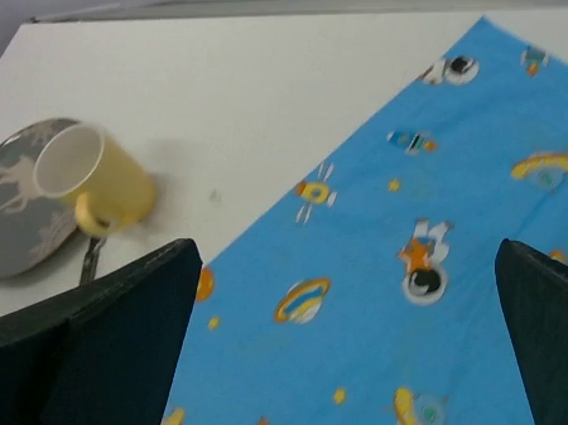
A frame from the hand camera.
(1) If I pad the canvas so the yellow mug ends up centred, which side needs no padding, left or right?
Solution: right
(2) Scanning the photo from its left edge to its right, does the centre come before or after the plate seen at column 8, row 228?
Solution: after
